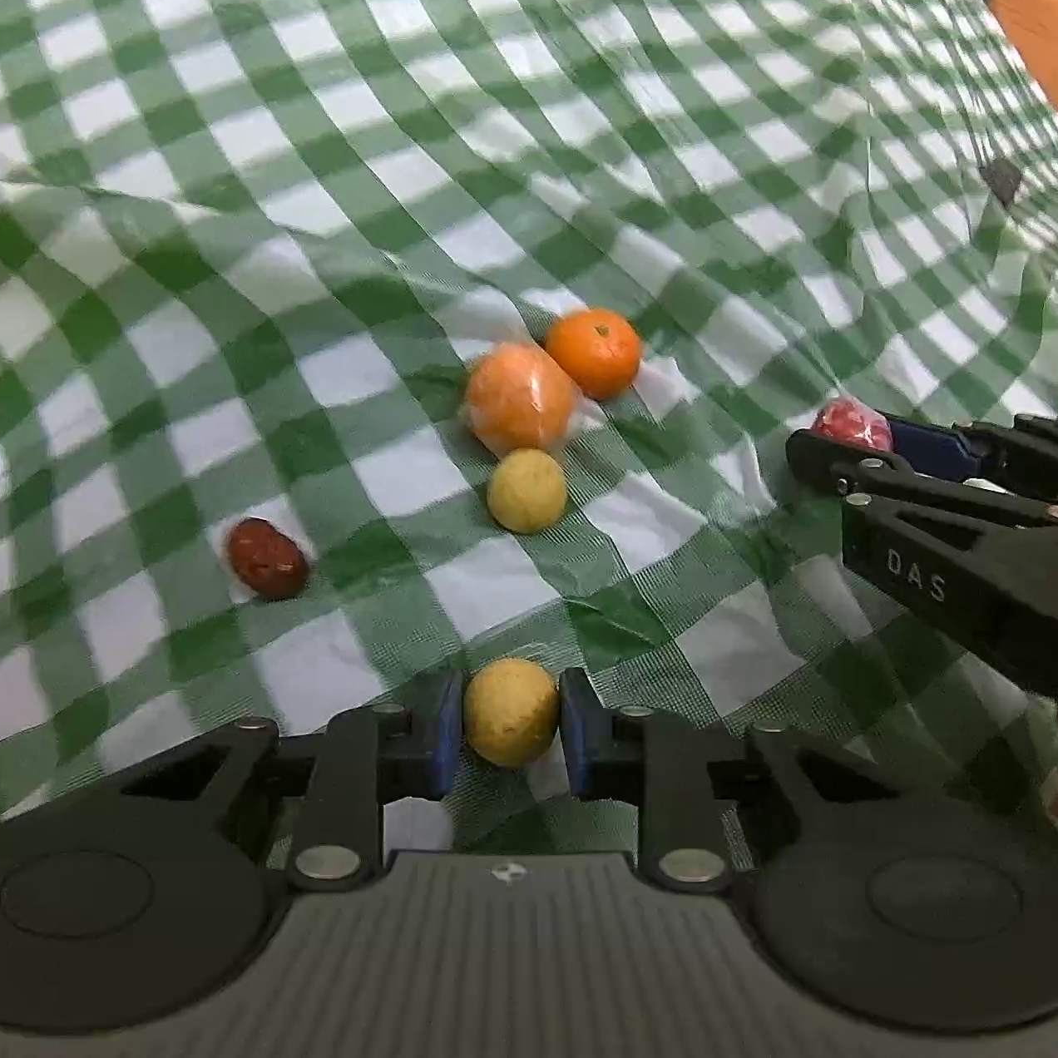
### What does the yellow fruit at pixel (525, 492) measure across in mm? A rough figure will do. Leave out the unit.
25

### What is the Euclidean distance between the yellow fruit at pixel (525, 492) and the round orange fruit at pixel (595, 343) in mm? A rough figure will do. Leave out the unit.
68

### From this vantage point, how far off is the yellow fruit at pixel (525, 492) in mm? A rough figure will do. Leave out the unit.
194

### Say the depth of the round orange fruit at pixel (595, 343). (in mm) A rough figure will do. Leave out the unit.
220

